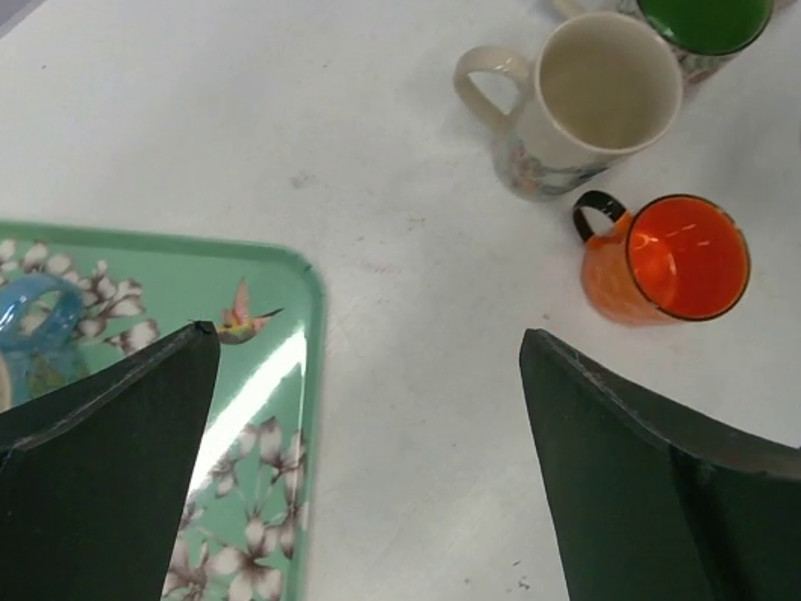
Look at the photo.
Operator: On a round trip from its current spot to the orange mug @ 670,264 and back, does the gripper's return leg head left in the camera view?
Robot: Yes
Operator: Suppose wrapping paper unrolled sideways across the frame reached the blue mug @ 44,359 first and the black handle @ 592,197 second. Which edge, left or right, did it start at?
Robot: Left
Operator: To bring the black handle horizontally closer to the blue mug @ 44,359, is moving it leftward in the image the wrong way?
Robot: No
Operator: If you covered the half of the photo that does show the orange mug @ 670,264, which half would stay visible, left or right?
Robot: Left
